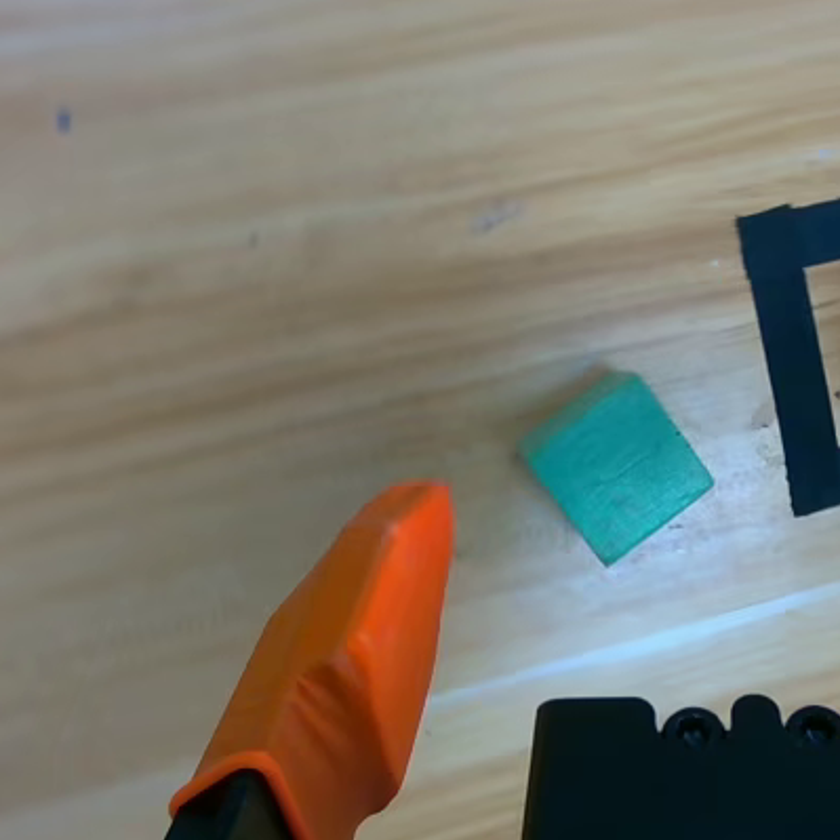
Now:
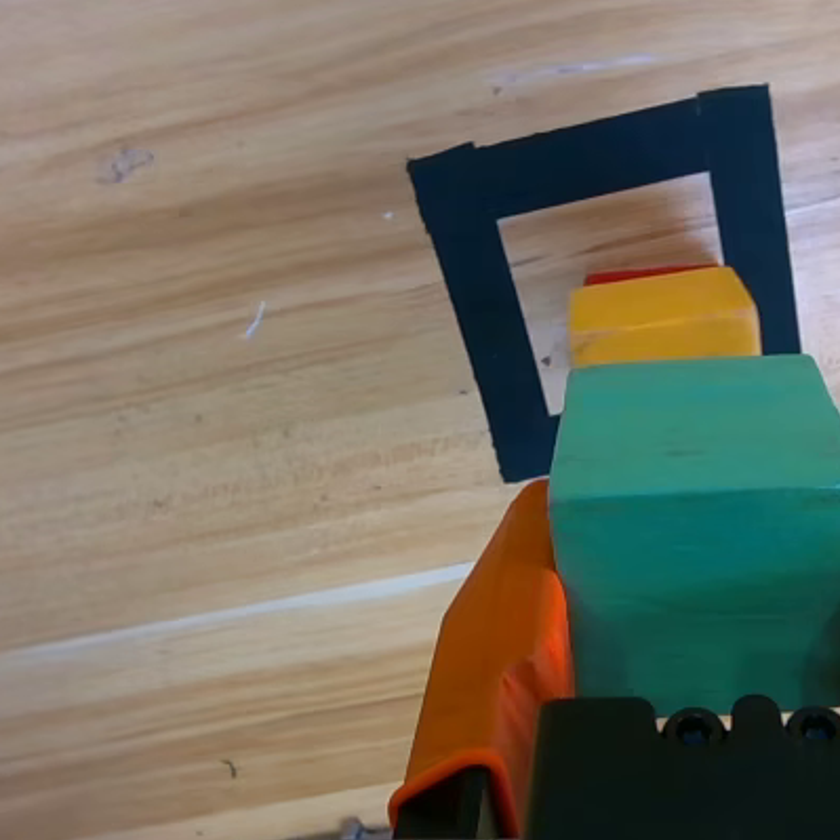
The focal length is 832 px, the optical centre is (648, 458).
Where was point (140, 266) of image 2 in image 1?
[490, 307]
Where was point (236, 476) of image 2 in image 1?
[543, 519]
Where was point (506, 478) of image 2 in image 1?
[796, 512]
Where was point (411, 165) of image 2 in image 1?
[739, 221]
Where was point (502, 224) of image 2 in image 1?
[808, 271]
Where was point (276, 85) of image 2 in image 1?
[637, 154]
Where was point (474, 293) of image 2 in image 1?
[781, 332]
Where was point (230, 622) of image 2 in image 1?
[507, 689]
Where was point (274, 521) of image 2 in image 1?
[572, 566]
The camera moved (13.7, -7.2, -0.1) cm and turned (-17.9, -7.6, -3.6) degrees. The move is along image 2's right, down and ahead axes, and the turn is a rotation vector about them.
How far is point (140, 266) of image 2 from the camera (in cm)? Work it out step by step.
Match in image 1: (490, 307)
Lens distortion: small
With the camera's turn undone = (490, 307) rotated by (17.9, 7.6, 3.6) degrees = (611, 10)
Shift in x = 611 - 140 = 471 px
Pixels from centre = 611 - 648 = -37 px
Depth = (focal length * move right - pixels from centre * move ahead) / shift = (832 * 13.7 - (-37) * (-0.1)) / 471 = (11398.4 - 3.7) / 471 = 11394.7 / 471 = 24.2 cm
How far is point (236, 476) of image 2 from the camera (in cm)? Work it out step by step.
Match in image 1: (543, 519)
Lens distortion: small
With the camera's turn undone = (543, 519) rotated by (17.9, 7.6, 3.6) degrees = (658, 252)
Shift in x = 658 - 236 = 422 px
Pixels from centre = 658 - 648 = 10 px
Depth = (focal length * move right - pixels from centre * move ahead) / shift = (832 * 13.7 - 10 * (-0.1)) / 422 = (11398.4 - (-1)) / 422 = 11399.4 / 422 = 27.0 cm
